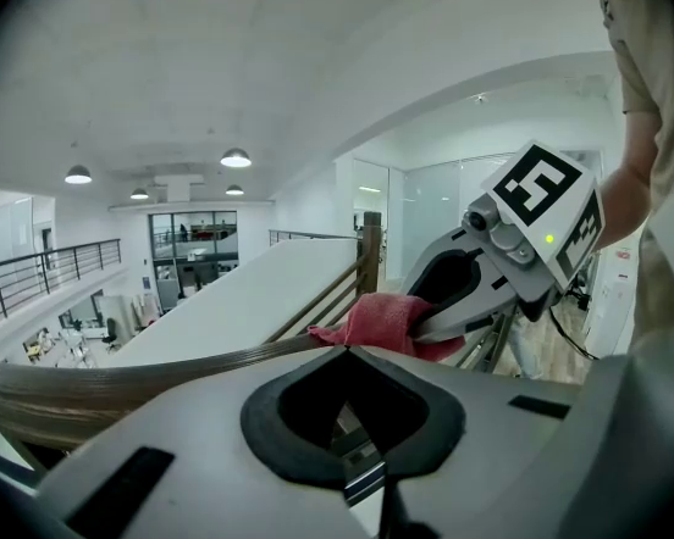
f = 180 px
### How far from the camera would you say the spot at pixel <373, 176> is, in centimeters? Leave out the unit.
342.9

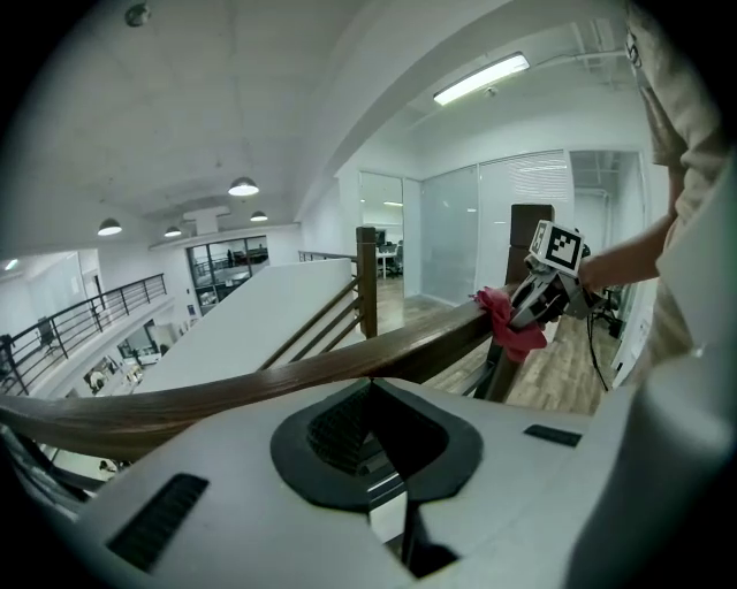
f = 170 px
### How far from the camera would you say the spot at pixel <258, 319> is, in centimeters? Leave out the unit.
147.0

